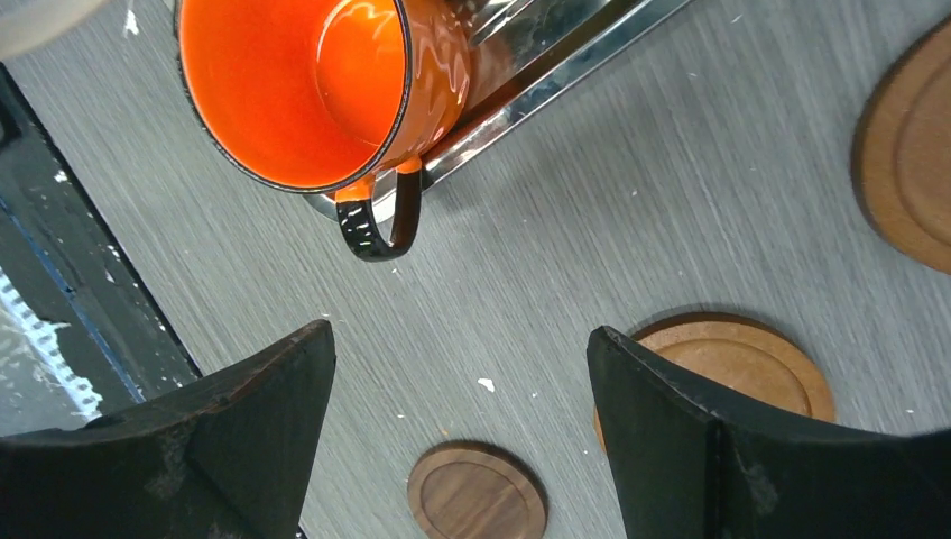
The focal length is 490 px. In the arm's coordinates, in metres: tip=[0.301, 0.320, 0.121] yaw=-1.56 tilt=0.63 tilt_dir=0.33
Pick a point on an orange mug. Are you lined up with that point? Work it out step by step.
Orange mug: pixel (328, 79)
Spot straight below the gripper: (509, 254)
Gap right in the image ~ -0.087 m
Gap up in the image ~ 0.086 m
Image right, in the arm's axes = (cos(yaw), sin(yaw)) = (cos(-1.56), sin(-1.56)) = (0.011, -1.000)
Image up, in the arm's axes = (-sin(yaw), cos(yaw)) = (1.000, 0.011)
Move = gap right * image right + gap up * image up = -0.087 * (0.011, -1.000) + 0.086 * (1.000, 0.011) = (0.085, 0.088) m
Goal = tip + move = (0.301, 0.320) + (0.085, 0.088) = (0.386, 0.408) m
Distance to move = sqrt(0.085**2 + 0.088**2) = 0.122 m
Lined up (within 0.02 m)? 0.122 >= 0.02, so no
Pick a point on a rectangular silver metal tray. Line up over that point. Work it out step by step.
Rectangular silver metal tray: pixel (543, 42)
Spot straight below the gripper: (509, 254)
Gap right in the image ~ 0.015 m
Gap up in the image ~ 0.099 m
Image right, in the arm's axes = (cos(yaw), sin(yaw)) = (cos(-1.56), sin(-1.56)) = (0.011, -1.000)
Image up, in the arm's axes = (-sin(yaw), cos(yaw)) = (1.000, 0.011)
Move = gap right * image right + gap up * image up = 0.015 * (0.011, -1.000) + 0.099 * (1.000, 0.011) = (0.099, -0.014) m
Goal = tip + move = (0.301, 0.320) + (0.099, -0.014) = (0.400, 0.306) m
Distance to move = sqrt(0.099**2 + (-0.014)**2) = 0.100 m
Lined up before the move (within 0.02 m)? 0.100 >= 0.02, so no
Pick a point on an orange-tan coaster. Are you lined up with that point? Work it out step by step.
Orange-tan coaster: pixel (721, 345)
Spot straight below the gripper: (509, 254)
Gap right in the image ~ 0.104 m
Gap up in the image ~ -0.036 m
Image right, in the arm's axes = (cos(yaw), sin(yaw)) = (cos(-1.56), sin(-1.56)) = (0.011, -1.000)
Image up, in the arm's axes = (-sin(yaw), cos(yaw)) = (1.000, 0.011)
Move = gap right * image right + gap up * image up = 0.104 * (0.011, -1.000) + (-0.036) * (1.000, 0.011) = (-0.035, -0.104) m
Goal = tip + move = (0.301, 0.320) + (-0.035, -0.104) = (0.266, 0.216) m
Distance to move = sqrt((-0.035)**2 + (-0.104)**2) = 0.110 m
Lined up (within 0.02 m)? 0.110 >= 0.02, so no
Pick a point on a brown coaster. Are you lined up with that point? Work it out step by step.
Brown coaster: pixel (477, 500)
Spot straight below the gripper: (509, 254)
Gap right in the image ~ -0.018 m
Gap up in the image ~ -0.157 m
Image right, in the arm's axes = (cos(yaw), sin(yaw)) = (cos(-1.56), sin(-1.56)) = (0.011, -1.000)
Image up, in the arm's axes = (-sin(yaw), cos(yaw)) = (1.000, 0.011)
Move = gap right * image right + gap up * image up = -0.018 * (0.011, -1.000) + (-0.157) * (1.000, 0.011) = (-0.157, 0.016) m
Goal = tip + move = (0.301, 0.320) + (-0.157, 0.016) = (0.144, 0.336) m
Distance to move = sqrt((-0.157)**2 + 0.016**2) = 0.158 m
Lined up (within 0.02 m)? 0.158 >= 0.02, so no
